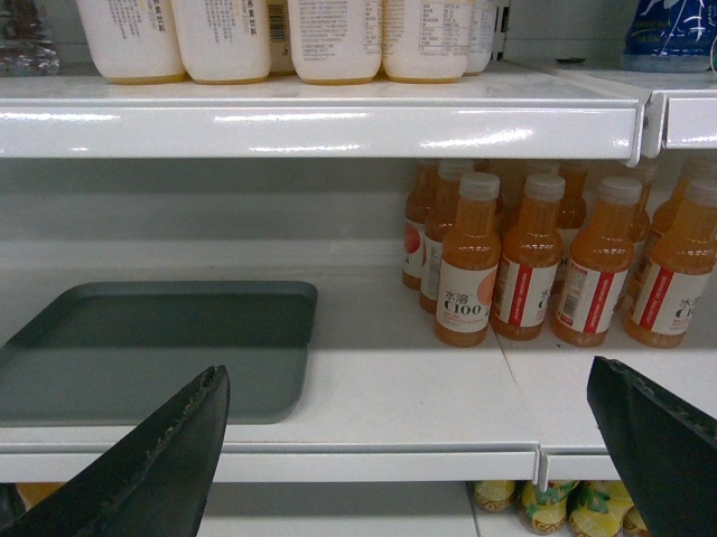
**What distance separates the spot at (521, 267) from the camera? Answer in meters. A rough figure will do.**
0.49 m

**What's the camera's distance to the spot at (558, 265)? Answer in meters. A rough figure will do.**
0.53 m

**does the spot at (477, 279) sit further than 0.8 m away from the lens**
no

**The spot at (305, 408) or the spot at (253, 150), farther from camera?**
the spot at (305, 408)

**The spot at (332, 356) is how far from the camera? Answer in meters. A rough figure will do.**
0.50 m

**Please report the distance between the lens and the spot at (644, 18). Answer in meters. A rough figure will do.**
0.41 m

